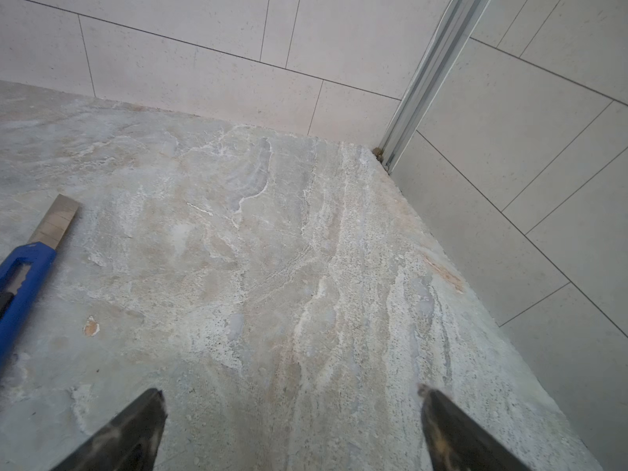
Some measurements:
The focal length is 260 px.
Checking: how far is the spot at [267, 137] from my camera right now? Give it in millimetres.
389 millimetres.
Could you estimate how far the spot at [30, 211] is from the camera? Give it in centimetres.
18.3 centimetres.
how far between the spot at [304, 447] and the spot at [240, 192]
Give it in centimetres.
22.1 centimetres.
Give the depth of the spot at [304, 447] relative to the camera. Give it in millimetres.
144 millimetres.
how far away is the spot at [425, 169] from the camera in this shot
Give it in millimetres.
452 millimetres.
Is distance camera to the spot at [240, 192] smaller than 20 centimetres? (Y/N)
N.
